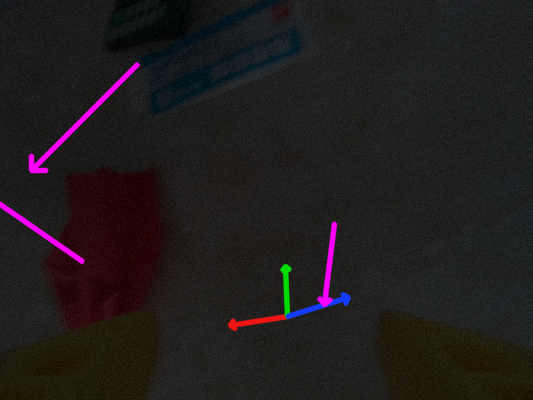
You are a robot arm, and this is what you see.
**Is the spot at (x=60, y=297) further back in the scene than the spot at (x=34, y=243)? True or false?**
False.

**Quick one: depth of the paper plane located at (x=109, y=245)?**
0.265 metres.

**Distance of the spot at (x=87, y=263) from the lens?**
0.252 metres.

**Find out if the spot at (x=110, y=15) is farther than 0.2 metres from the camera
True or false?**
True.

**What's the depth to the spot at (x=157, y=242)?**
0.263 metres.

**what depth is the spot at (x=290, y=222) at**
0.242 metres.

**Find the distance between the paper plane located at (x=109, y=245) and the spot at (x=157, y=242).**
0.040 metres.

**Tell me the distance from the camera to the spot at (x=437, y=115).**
0.227 metres.

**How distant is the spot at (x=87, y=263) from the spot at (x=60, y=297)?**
0.039 metres.

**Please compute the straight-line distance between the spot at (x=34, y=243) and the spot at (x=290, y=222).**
0.271 metres.

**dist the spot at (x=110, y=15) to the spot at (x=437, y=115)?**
0.398 metres.

